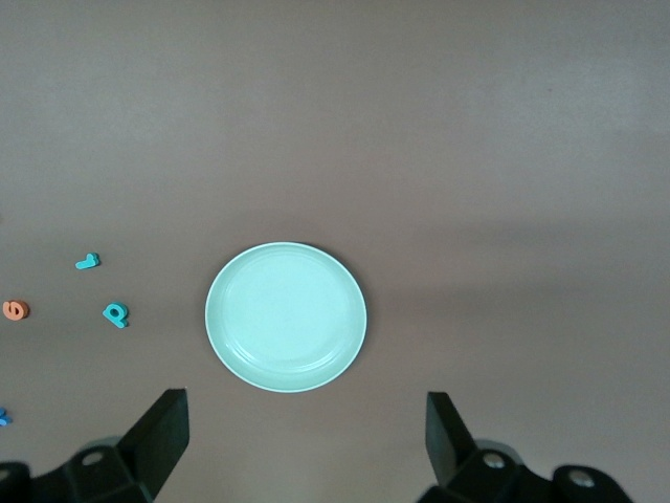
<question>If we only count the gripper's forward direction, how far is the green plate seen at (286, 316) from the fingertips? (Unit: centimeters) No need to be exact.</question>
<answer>about 35 centimeters</answer>
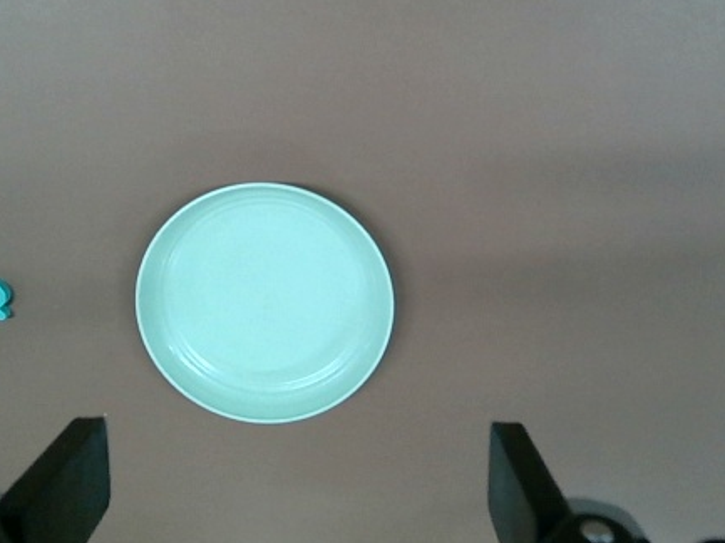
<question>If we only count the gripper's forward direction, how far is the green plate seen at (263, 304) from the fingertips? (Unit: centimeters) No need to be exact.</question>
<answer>about 35 centimeters</answer>
